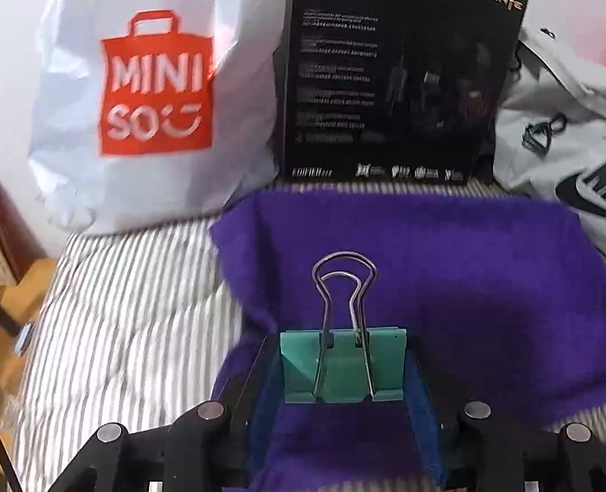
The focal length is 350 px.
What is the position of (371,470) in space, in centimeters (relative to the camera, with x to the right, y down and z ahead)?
(3.6, 13.0, 16.9)

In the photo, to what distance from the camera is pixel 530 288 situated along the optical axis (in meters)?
0.261

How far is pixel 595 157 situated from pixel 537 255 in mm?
128

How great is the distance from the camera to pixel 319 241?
0.285m

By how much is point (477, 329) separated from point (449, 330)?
0.024 metres

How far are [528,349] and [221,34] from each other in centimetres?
31.6

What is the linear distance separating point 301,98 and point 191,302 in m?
0.192

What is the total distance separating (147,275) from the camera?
27.2 cm

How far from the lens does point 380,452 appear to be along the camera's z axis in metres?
0.177

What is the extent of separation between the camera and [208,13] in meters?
0.184

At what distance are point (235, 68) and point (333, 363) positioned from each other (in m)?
0.195

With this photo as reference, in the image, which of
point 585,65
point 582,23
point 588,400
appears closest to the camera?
point 588,400

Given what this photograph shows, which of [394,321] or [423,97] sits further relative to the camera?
[423,97]

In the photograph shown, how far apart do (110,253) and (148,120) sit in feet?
0.454

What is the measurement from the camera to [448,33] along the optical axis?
0.785 feet

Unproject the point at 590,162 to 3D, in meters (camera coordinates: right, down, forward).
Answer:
(0.290, -0.089, 0.259)

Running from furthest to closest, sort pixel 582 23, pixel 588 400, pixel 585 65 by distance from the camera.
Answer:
pixel 582 23 → pixel 585 65 → pixel 588 400

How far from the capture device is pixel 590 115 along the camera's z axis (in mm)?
257

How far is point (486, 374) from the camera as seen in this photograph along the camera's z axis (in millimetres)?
209

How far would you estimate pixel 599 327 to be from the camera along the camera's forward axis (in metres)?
0.228

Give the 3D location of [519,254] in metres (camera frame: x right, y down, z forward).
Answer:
(0.206, 0.007, 0.288)

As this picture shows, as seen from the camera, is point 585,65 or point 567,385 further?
point 585,65

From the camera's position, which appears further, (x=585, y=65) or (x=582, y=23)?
(x=582, y=23)
